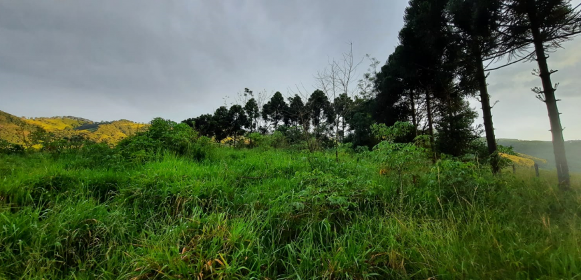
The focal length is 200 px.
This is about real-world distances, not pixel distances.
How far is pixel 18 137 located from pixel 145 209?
616 centimetres

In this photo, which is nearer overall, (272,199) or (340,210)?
(340,210)

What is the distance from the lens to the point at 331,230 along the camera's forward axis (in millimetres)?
2148

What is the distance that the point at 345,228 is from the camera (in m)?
2.14

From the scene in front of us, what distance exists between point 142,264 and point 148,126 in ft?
16.0

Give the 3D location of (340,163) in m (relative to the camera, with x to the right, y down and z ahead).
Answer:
(1.18, 0.55, 4.69)

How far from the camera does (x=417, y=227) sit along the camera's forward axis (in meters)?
2.09

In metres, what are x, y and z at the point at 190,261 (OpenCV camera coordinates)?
(-0.76, 0.92, 1.50)

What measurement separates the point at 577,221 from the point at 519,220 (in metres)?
0.48

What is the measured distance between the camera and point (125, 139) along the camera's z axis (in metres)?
4.89

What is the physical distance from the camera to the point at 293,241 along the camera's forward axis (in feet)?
6.30

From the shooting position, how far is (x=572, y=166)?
4.19m

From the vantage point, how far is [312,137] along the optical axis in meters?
6.68

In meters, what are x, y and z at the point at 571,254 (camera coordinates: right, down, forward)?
(1.87, 0.76, 1.31)

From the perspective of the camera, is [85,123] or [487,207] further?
[85,123]

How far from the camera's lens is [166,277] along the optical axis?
140 cm

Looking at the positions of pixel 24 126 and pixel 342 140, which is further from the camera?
pixel 342 140

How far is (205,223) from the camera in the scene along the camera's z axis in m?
1.98

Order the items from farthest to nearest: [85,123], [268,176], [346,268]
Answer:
[85,123] → [268,176] → [346,268]

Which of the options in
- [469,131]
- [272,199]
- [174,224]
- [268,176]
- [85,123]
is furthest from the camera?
[85,123]

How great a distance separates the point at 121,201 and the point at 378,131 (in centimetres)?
457

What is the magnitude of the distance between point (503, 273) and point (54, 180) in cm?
488

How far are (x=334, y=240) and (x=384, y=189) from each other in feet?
5.04
